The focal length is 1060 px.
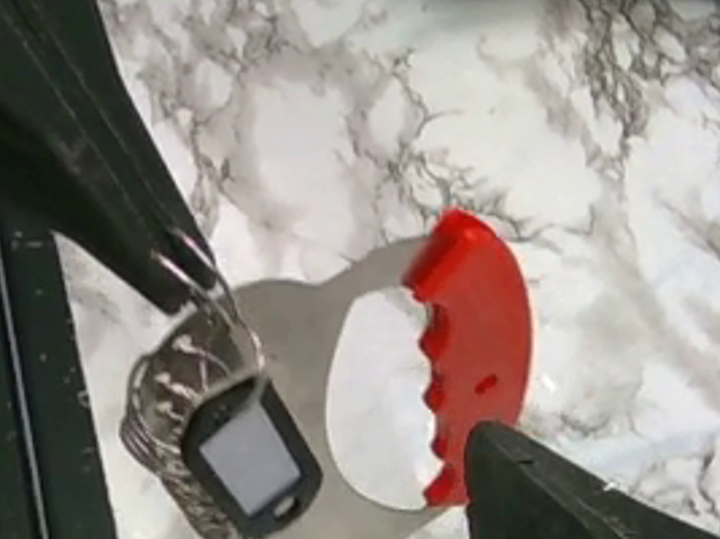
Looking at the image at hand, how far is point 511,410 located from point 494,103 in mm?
320

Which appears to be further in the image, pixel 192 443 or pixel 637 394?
pixel 637 394

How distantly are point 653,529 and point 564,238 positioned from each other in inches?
16.39

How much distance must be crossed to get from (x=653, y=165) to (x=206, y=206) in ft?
0.733

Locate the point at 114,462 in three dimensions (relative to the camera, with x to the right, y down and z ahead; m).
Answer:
(-0.115, 0.090, 0.483)

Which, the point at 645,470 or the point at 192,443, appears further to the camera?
the point at 645,470

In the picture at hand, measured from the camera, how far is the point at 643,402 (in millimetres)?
459

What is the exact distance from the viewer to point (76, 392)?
512 millimetres

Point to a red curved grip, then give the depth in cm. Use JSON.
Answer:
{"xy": [475, 340], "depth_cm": 24.7}

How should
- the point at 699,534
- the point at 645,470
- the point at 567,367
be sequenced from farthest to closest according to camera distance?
1. the point at 567,367
2. the point at 645,470
3. the point at 699,534

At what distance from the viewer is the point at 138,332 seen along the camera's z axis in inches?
20.68

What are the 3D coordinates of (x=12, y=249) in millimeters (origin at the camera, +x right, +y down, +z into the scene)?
(-195, -12, 576)

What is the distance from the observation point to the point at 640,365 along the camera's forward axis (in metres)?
0.469

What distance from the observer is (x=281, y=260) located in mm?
535

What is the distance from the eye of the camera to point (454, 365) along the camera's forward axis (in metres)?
0.247

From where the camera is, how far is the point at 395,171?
1.822 feet

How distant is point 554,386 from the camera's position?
0.470 m

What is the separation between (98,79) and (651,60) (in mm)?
438
